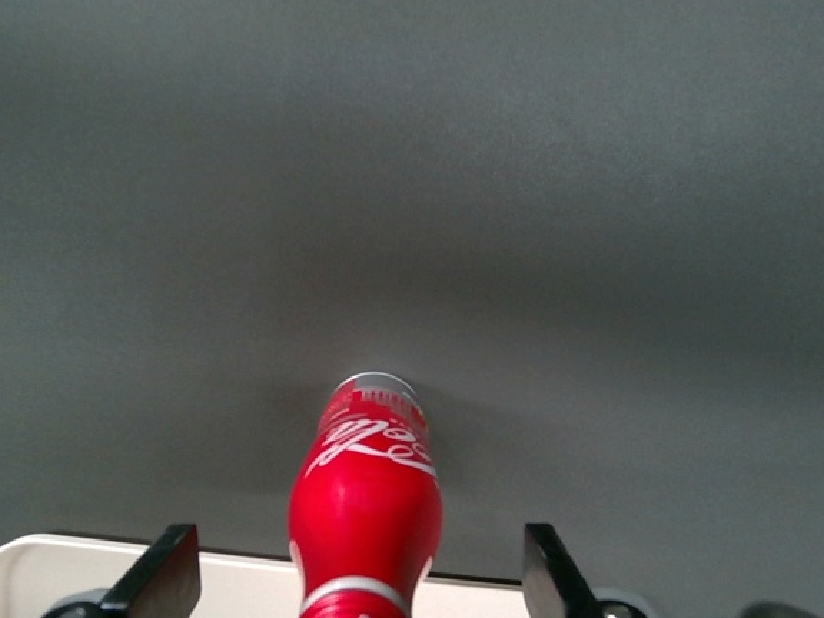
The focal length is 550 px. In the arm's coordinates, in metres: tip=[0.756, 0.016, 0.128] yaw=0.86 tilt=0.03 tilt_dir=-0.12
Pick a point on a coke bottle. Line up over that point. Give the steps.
Coke bottle: at (364, 501)
Going straight down, the gripper lands at: (355, 533)
Gap right in the picture ~ 0.003 m
Gap up in the picture ~ 0.012 m
Picture right, in the arm's axes = (cos(yaw), sin(yaw)) = (cos(0.86), sin(0.86)) = (0.652, 0.758)
Picture up, in the arm's axes = (-sin(yaw), cos(yaw)) = (-0.758, 0.652)
Move = gap right * picture right + gap up * picture up = 0.003 * (0.652, 0.758) + 0.012 * (-0.758, 0.652) = (-0.007, 0.010) m
Goal = tip + move = (0.756, 0.016) + (-0.007, 0.010) = (0.749, 0.026) m
Distance to move = sqrt((-0.007)**2 + 0.010**2) = 0.012 m
Lined up already (within 0.02 m)? 0.012 < 0.02, so yes
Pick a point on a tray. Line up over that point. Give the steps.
Tray: at (242, 607)
Going straight down, the gripper lands at: (355, 533)
Gap right in the picture ~ -0.072 m
Gap up in the picture ~ -0.108 m
Picture right, in the arm's axes = (cos(yaw), sin(yaw)) = (cos(0.86), sin(0.86)) = (0.652, 0.758)
Picture up, in the arm's axes = (-sin(yaw), cos(yaw)) = (-0.758, 0.652)
Move = gap right * picture right + gap up * picture up = -0.072 * (0.652, 0.758) + (-0.108) * (-0.758, 0.652) = (0.035, -0.125) m
Goal = tip + move = (0.756, 0.016) + (0.035, -0.125) = (0.791, -0.109) m
Distance to move = sqrt(0.035**2 + (-0.125)**2) = 0.130 m
Lined up already (within 0.02 m)? 0.130 >= 0.02, so no
